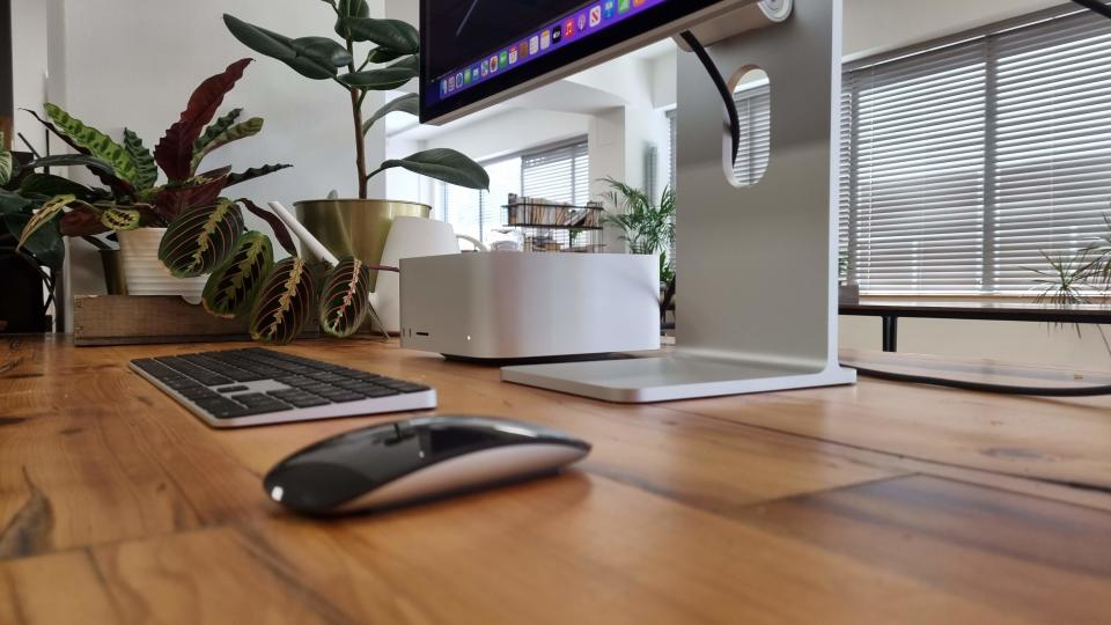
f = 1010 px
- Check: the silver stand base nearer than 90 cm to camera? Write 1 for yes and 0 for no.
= 1
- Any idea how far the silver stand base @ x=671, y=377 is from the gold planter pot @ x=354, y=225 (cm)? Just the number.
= 60.2
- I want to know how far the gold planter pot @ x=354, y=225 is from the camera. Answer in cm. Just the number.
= 110.8
